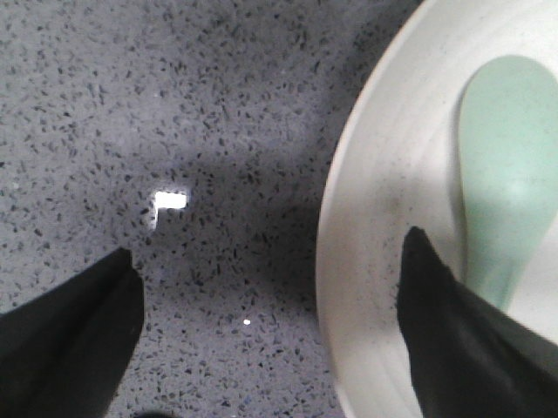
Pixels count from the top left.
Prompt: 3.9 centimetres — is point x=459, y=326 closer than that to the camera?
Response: nope

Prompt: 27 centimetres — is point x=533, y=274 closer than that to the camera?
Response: yep

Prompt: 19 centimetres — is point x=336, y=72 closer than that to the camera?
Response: yep

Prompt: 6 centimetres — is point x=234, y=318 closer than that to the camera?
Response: nope

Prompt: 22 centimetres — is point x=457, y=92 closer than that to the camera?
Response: yep

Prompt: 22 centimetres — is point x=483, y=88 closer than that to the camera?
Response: yep

